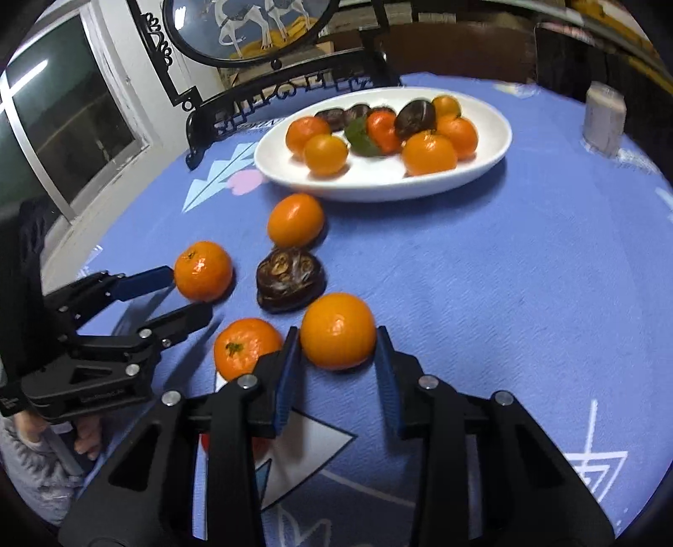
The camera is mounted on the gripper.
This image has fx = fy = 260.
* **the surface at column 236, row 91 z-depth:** 35.2 centimeters
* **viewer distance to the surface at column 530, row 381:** 9.0 centimeters
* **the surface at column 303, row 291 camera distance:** 14.2 centimeters
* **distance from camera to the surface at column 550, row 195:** 15.5 centimeters
